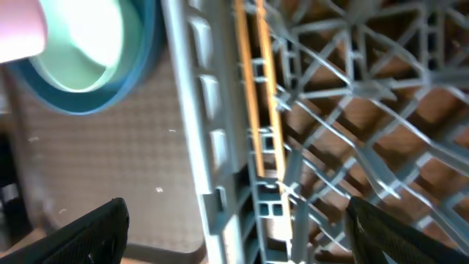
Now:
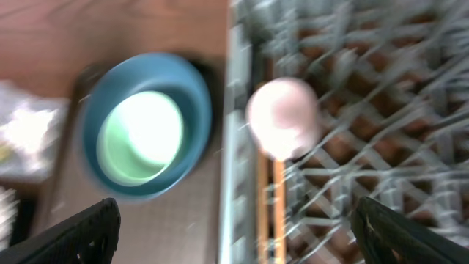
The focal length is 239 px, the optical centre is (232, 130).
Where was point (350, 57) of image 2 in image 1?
out of view
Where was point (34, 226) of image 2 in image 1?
[19, 162]
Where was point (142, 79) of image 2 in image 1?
out of view
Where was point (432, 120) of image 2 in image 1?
out of view
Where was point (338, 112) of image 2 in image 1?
out of view
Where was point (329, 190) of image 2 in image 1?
[337, 49]
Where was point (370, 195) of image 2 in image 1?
[398, 43]
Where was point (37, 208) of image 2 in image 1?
[13, 145]
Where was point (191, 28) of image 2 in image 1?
out of view
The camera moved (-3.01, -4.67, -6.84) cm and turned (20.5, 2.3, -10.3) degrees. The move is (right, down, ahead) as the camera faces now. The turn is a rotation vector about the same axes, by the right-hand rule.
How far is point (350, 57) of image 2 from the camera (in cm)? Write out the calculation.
Match in image 1: out of view, so can't triangulate
Depth: about 29.6 cm
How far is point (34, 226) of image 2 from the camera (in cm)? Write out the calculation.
Match in image 1: (19, 162)
Lens distortion: small
With the camera's turn undone = (19, 162) rotated by (-20.5, -2.3, 10.3) degrees = (-31, 213)
Parallax in x = -31 - 34 = -65 px
Pixels from centre = -31 - 232 = -263 px
Depth = (focal length * move right - pixels from centre * move ahead) / parallax = (239 * (-3.01) - (-263) * (-6.84)) / (-65) = (-719.39 - 1798.92) / (-65) = -2518.31 / (-65) = 38.7 cm
